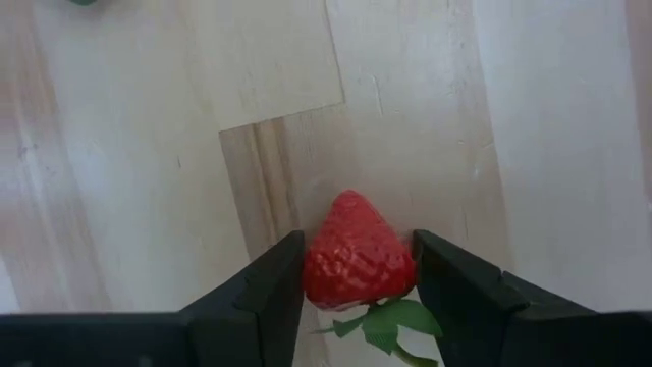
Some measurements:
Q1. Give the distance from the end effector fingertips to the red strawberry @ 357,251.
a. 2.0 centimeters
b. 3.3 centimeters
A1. a

